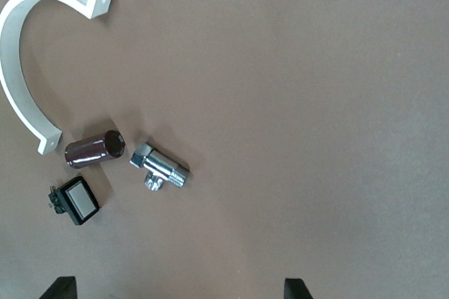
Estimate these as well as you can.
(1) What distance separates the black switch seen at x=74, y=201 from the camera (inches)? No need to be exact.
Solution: 16 inches, roughly.
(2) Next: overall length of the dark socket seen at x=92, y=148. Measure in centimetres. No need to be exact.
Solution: Somewhere around 7 centimetres.
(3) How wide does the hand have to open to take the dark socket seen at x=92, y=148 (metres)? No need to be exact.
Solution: 0.03 metres wide.
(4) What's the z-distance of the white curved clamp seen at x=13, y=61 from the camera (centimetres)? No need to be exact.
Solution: Roughly 37 centimetres.
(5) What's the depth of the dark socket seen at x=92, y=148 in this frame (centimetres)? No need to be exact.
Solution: It's 36 centimetres away.
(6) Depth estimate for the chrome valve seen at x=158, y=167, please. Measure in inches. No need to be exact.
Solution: 14 inches, roughly.
